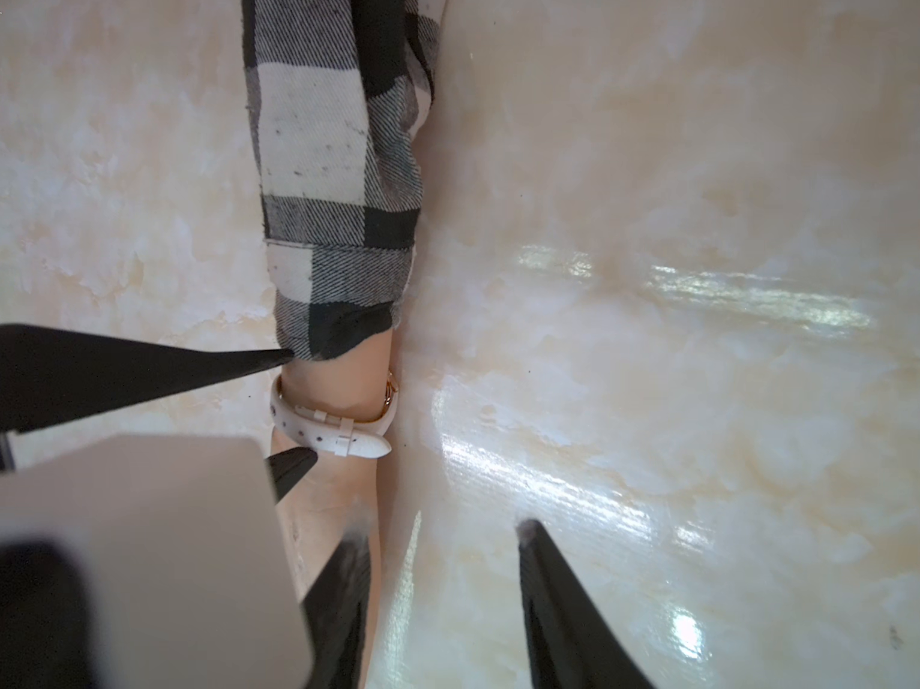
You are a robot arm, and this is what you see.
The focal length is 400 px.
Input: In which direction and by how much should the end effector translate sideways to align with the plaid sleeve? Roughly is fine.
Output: It comes to 32 millimetres left.
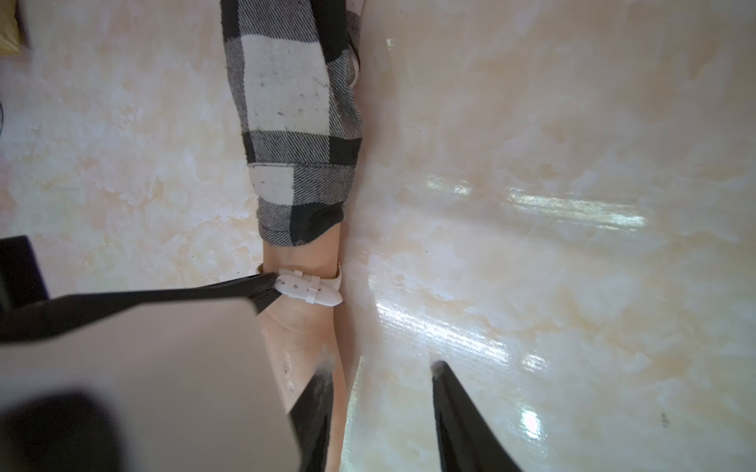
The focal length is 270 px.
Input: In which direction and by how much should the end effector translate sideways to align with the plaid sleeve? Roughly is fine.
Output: It comes to 40 millimetres left.
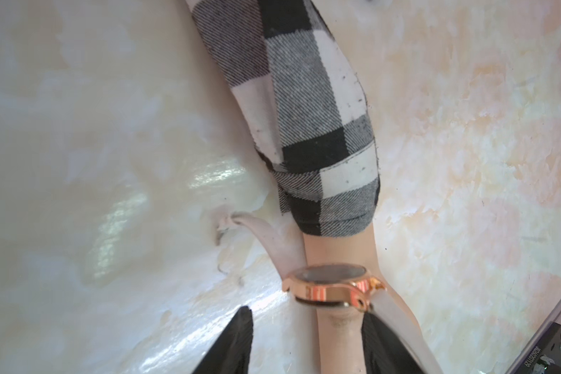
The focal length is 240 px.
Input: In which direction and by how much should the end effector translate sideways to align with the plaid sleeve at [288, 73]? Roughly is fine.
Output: It comes to 9 millimetres left.
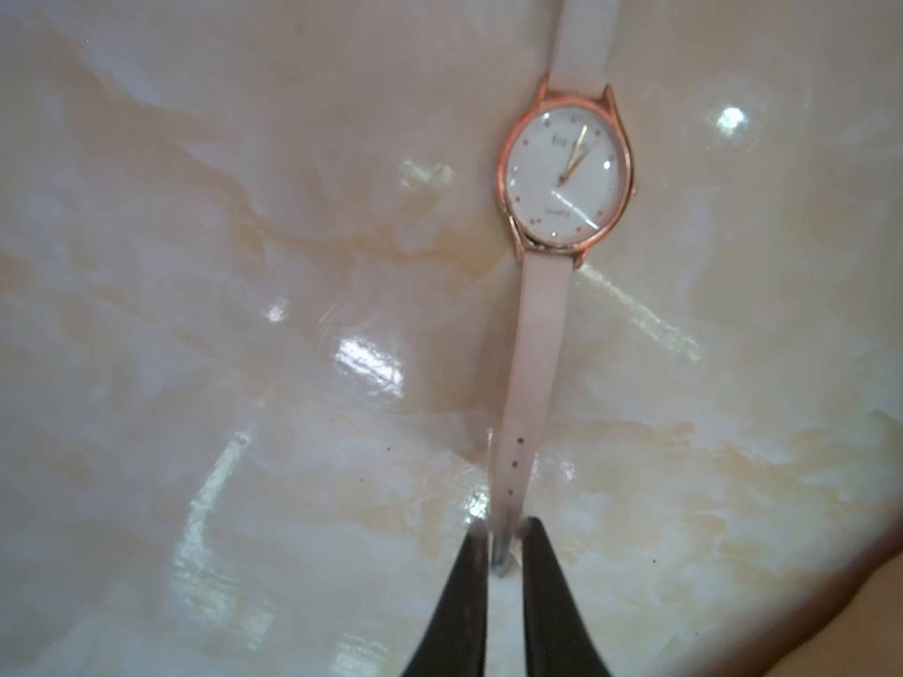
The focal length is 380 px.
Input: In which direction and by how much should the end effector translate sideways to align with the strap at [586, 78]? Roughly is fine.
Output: It comes to 19 millimetres right.
